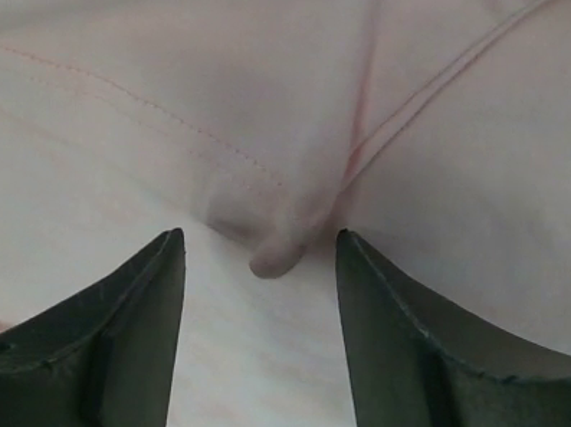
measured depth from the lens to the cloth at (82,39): 6.3 inches
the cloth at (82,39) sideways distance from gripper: 2.0 inches to the left
